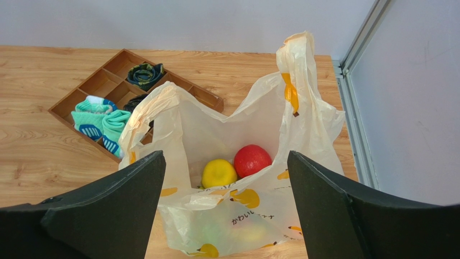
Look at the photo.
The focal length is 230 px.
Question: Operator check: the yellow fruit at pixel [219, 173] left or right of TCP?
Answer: left

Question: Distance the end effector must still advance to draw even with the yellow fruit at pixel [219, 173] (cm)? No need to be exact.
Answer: 11

